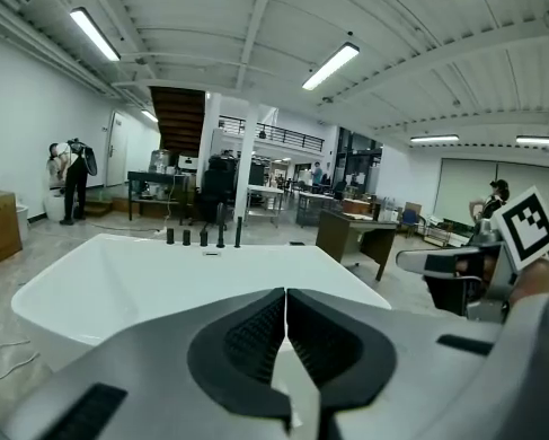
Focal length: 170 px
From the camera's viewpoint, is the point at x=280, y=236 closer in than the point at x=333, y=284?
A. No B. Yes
A

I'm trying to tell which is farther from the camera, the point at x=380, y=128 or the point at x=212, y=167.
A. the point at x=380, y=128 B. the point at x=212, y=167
A

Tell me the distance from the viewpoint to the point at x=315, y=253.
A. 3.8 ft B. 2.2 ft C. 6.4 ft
A

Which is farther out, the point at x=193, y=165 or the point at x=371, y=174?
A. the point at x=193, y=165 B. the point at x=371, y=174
B

